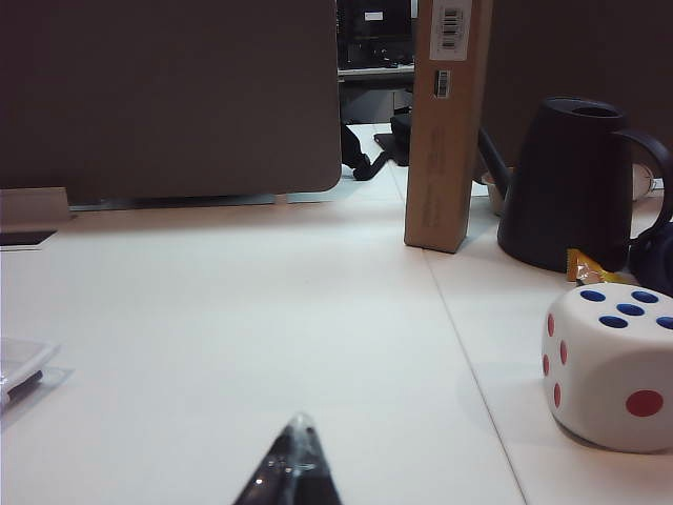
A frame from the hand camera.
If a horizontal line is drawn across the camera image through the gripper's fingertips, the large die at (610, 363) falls above it.
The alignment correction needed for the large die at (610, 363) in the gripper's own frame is 166 mm to the right and 126 mm down.
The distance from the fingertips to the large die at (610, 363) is 258 mm.
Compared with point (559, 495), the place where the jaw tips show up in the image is higher.
